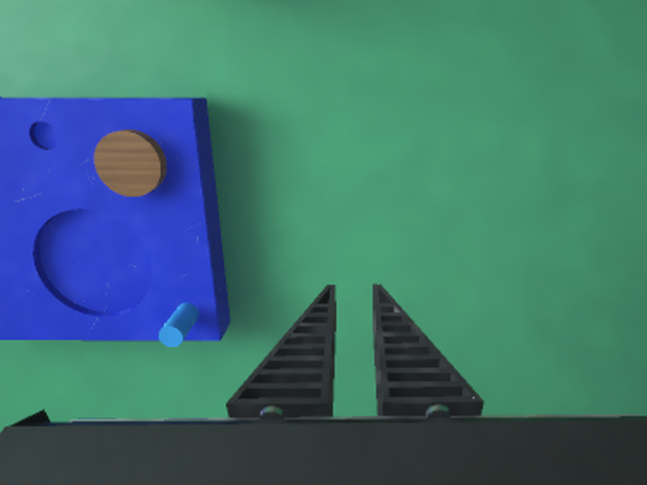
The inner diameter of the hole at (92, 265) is 2 inches.
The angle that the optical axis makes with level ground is 70°.
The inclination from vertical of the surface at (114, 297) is 90°.
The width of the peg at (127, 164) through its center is 1 inch.
